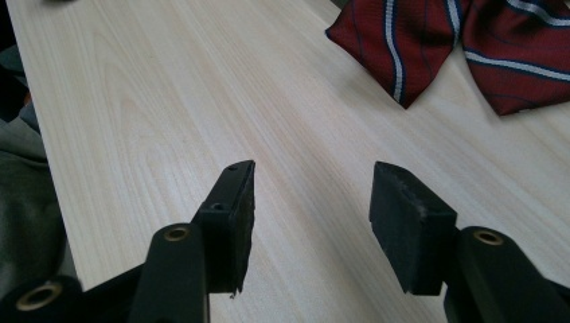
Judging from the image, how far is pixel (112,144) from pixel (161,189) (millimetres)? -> 55
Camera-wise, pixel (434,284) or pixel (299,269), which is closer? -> pixel (434,284)
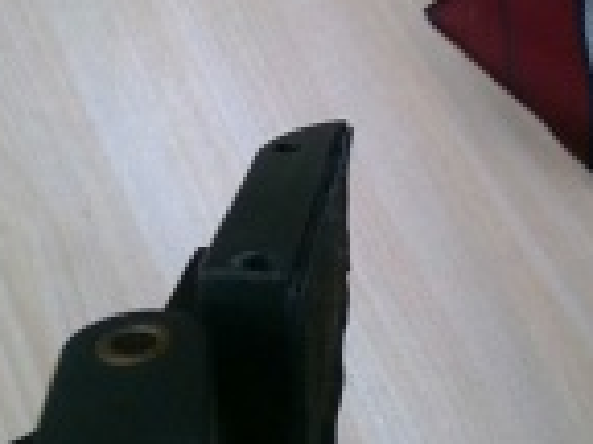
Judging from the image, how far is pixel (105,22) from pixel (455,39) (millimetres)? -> 107
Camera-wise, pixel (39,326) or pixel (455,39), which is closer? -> pixel (455,39)
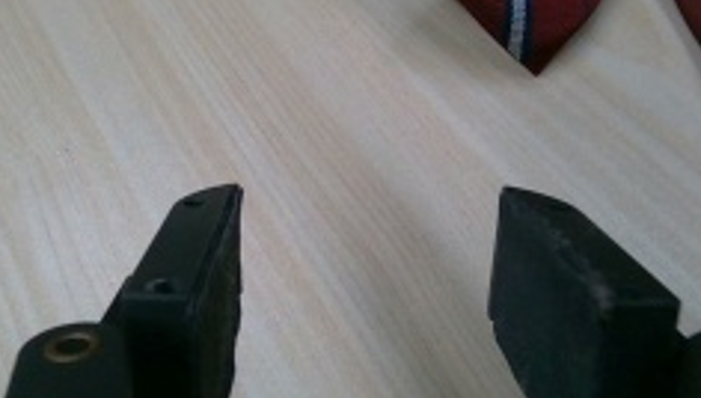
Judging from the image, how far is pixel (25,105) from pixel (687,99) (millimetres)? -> 187
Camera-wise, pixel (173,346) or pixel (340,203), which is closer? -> pixel (173,346)
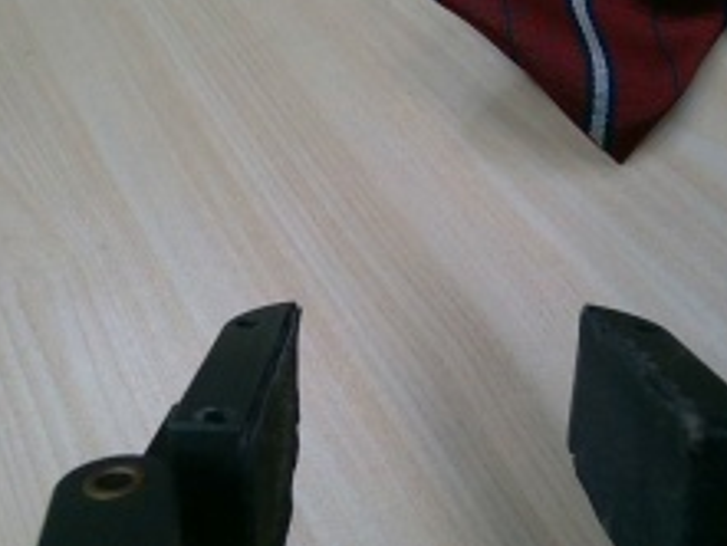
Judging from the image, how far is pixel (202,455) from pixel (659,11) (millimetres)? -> 151
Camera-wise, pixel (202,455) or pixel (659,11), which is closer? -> pixel (202,455)
